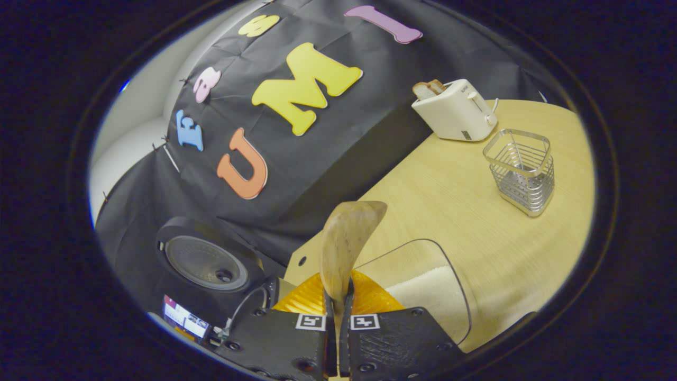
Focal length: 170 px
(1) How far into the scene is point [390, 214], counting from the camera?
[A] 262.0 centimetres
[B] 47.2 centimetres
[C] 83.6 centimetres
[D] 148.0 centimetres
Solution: B
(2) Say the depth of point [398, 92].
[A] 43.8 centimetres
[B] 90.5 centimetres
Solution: A
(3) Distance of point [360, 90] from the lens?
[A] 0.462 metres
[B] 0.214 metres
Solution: A
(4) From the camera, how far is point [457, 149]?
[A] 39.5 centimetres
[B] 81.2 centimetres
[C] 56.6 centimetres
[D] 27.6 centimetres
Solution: A
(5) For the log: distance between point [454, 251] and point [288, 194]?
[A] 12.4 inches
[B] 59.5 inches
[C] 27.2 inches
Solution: C
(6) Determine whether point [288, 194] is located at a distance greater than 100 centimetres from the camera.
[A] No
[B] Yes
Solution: A
